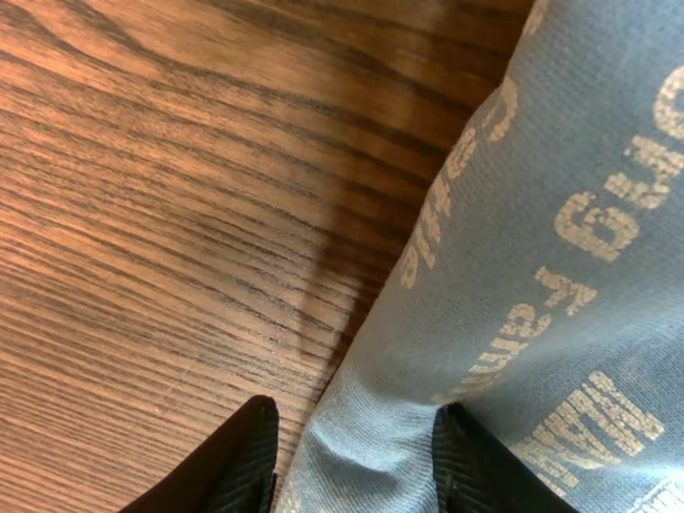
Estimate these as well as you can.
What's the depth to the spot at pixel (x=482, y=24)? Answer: 0.080 metres.
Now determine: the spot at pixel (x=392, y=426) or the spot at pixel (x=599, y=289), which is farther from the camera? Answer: The spot at pixel (x=392, y=426).
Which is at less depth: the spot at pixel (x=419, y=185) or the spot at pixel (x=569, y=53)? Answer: The spot at pixel (x=569, y=53).
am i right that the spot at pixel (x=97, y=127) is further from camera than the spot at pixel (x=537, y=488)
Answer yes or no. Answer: Yes.
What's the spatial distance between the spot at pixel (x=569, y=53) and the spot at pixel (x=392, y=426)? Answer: 0.076 metres.
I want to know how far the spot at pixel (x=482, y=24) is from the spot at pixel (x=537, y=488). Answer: 0.074 metres.
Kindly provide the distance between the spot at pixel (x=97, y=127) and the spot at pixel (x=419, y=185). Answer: 0.068 metres.
